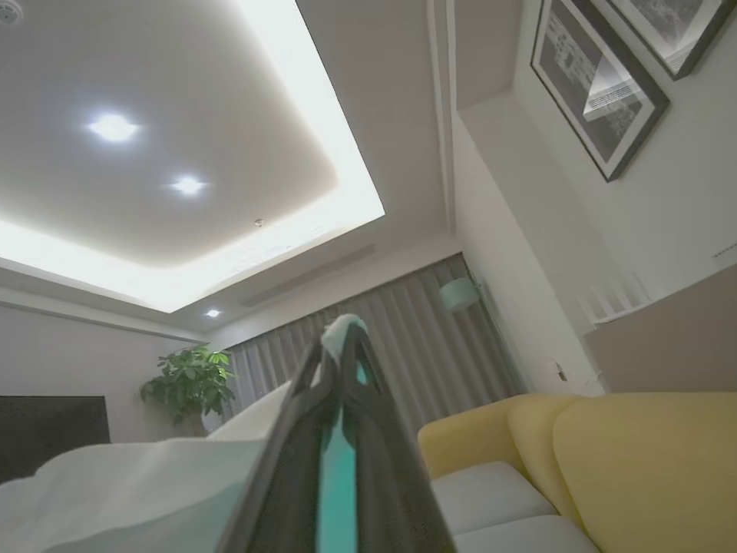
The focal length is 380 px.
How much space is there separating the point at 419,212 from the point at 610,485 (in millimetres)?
2800

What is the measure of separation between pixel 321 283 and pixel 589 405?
3129 mm

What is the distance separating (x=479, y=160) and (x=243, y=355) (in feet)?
10.05

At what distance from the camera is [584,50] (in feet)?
4.26

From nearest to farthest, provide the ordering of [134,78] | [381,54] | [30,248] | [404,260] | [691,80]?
1. [691,80]
2. [134,78]
3. [381,54]
4. [30,248]
5. [404,260]

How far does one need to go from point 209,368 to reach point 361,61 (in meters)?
2.67

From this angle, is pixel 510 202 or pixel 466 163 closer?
pixel 510 202

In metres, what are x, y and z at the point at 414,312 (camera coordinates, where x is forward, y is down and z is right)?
(3.747, 0.355, 0.448)

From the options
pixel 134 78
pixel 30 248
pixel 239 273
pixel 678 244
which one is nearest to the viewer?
pixel 678 244

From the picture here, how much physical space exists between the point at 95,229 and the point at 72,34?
1.32m

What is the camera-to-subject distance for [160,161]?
7.005 feet

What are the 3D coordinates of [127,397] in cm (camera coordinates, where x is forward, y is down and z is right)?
(284.1, 97.8, -196.1)

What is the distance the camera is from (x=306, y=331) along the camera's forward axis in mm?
3862

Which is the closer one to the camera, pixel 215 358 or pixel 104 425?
pixel 104 425

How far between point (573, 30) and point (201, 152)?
73.08 inches

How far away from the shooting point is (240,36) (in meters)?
1.71

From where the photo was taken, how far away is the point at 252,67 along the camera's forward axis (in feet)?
6.10

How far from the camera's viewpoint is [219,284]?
329.4 cm

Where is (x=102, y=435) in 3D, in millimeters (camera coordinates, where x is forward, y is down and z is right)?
(2402, 1106, -1862)

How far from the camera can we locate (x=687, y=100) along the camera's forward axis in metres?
1.02

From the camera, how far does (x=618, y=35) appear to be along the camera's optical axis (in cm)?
117.4

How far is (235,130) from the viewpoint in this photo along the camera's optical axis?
84.45 inches
